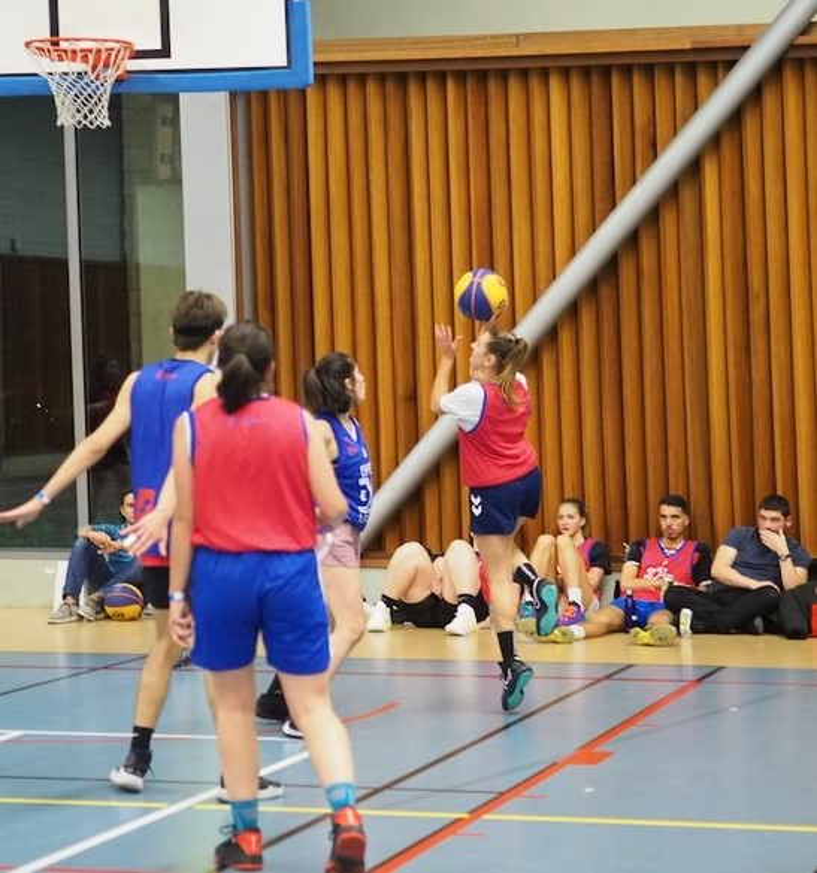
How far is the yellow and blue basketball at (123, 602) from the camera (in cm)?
1305.5
